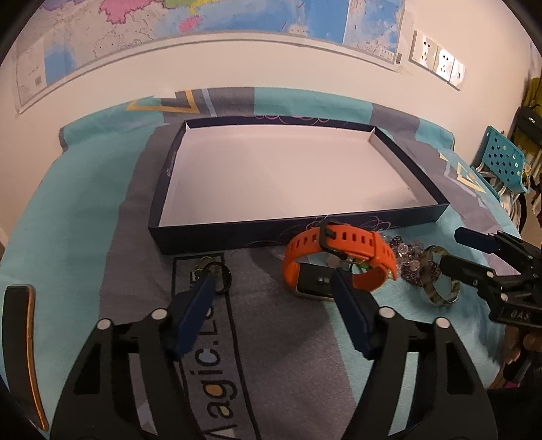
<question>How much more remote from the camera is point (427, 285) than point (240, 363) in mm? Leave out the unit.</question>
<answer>31</answer>
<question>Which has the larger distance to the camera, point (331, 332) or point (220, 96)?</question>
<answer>point (220, 96)</answer>
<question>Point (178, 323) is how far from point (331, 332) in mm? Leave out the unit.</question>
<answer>98</answer>
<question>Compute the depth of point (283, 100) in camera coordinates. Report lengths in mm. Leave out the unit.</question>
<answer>337</answer>
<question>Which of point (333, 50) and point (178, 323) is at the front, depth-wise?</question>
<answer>point (178, 323)</answer>
